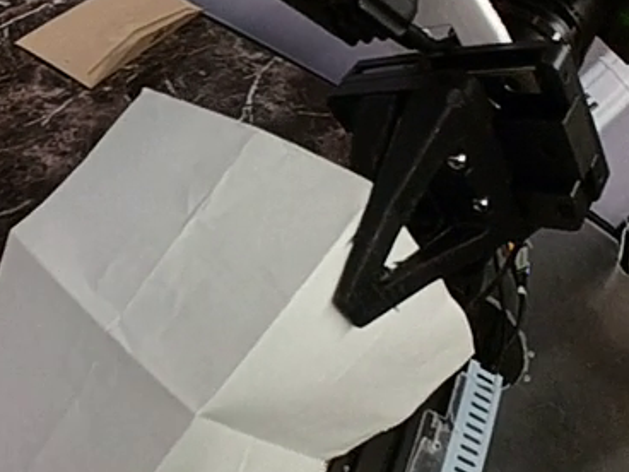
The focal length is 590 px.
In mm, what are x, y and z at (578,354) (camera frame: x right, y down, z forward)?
(284, 125, 577)

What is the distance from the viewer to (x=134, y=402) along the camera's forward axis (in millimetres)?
179

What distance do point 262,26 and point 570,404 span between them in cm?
58.3

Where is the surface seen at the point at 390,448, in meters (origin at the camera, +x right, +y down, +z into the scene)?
(0.061, 0.166, 0.437)

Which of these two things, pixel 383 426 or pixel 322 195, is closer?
pixel 322 195

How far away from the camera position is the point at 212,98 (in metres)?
0.597

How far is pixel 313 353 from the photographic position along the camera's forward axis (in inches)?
7.32

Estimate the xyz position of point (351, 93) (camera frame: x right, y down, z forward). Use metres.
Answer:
(0.015, -0.056, 0.225)

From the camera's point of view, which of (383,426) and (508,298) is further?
(508,298)

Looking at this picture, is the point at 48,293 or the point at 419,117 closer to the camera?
the point at 419,117

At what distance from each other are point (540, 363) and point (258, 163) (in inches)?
17.59

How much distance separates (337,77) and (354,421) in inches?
22.92

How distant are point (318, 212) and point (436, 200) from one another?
47 millimetres

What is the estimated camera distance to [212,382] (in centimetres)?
17.4

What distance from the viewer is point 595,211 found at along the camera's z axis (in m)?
0.752

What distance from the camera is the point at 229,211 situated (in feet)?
0.670

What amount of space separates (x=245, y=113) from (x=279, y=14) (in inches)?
7.70

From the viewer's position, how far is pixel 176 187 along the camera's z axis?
21.8cm

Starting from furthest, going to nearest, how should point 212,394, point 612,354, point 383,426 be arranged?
1. point 612,354
2. point 383,426
3. point 212,394

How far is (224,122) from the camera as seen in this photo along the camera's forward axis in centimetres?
22.8

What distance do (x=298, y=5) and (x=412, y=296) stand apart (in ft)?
0.347

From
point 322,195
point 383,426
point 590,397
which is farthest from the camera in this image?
point 590,397

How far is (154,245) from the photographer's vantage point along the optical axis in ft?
0.678
